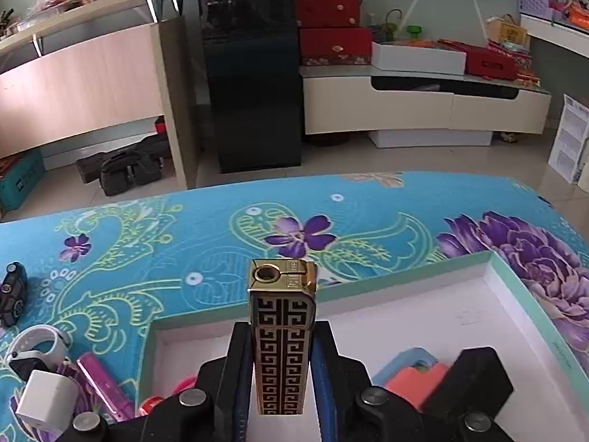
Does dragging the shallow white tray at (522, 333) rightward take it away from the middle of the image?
yes
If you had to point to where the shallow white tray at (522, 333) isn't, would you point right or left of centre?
left
